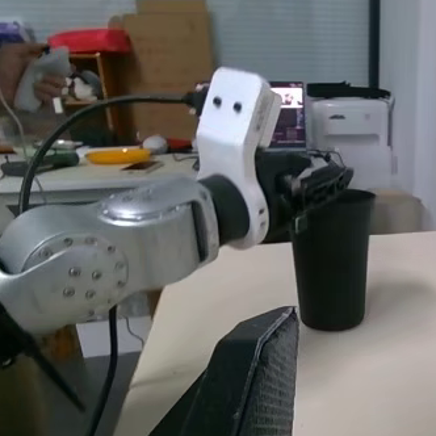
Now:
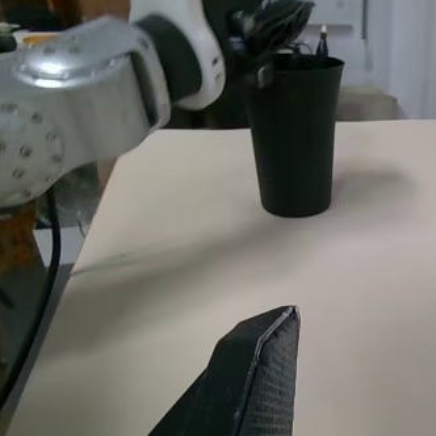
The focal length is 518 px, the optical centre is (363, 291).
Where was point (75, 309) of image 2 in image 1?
[133, 422]
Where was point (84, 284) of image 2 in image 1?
[141, 396]
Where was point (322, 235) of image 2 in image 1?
[356, 349]
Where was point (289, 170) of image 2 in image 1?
[326, 289]
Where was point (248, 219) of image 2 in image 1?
hidden
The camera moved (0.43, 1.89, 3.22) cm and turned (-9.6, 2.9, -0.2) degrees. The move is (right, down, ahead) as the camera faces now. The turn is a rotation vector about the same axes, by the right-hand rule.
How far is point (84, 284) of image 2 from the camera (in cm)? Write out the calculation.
Same point in image 1: (141, 396)
Lens distortion: small
Without the rotation = (141, 396) rotated by (9.6, -2.9, 0.2) degrees = (114, 308)
Parallax in x = 114 − 84 = 30 px
Pixels from centre = 114 − 363 = -249 px
Depth = (focal length × move right − pixels from centre × move ahead) / parallax = (518 × 0.43 − (-249) × 3.22) / 30 = (222.74 − (-801.78)) / 30 = 1024.52 / 30 = 34.2 cm
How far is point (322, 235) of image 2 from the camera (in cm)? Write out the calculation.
Same point in image 1: (356, 349)
Lens distortion: small
Without the rotation = (356, 349) rotated by (9.6, -2.9, 0.2) degrees = (330, 262)
Parallax in y = 262 − 235 = 27 px
Pixels from centre = 262 − 291 = -29 px
Depth = (focal length × move down − pixels from centre × move ahead) / parallax = (518 × 1.89 − (-29) × 3.22) / 27 = (979.02 − (-93.38)) / 27 = 1072.4 / 27 = 39.7 cm
